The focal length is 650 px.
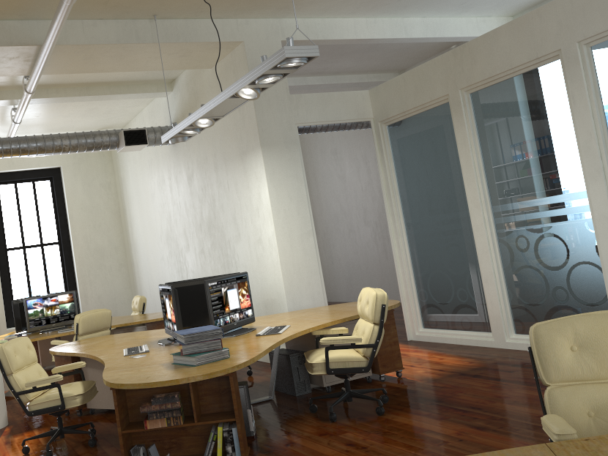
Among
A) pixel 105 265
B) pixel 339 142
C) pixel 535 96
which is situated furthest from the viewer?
pixel 339 142

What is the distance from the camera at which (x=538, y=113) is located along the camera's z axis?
7.08 m

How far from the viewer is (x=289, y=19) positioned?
8.60 metres

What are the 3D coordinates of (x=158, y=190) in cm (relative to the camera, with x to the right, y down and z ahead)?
(-265, -68, 1168)

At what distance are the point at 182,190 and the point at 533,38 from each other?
5.82m

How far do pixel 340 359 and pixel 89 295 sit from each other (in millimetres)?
9406

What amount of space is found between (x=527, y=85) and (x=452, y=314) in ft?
9.50

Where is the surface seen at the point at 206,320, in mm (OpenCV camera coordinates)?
(-996, 953, 6600)

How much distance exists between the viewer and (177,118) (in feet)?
34.3

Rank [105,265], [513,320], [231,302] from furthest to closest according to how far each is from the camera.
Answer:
[105,265] → [513,320] → [231,302]

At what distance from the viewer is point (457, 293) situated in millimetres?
8363

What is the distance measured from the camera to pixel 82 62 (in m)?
7.72

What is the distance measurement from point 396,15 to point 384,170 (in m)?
2.25

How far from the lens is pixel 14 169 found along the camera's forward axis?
13.0 metres

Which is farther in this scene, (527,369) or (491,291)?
(491,291)

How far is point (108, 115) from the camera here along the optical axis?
11819mm

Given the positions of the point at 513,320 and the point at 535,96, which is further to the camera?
the point at 513,320

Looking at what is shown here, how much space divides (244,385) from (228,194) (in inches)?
166

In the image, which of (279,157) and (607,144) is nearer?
(607,144)

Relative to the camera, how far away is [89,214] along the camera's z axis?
13.7 metres

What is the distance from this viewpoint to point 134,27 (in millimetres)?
7469

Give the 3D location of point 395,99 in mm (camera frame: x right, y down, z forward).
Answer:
(1155, -1655, 8691)

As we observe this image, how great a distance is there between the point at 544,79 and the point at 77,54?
5088mm
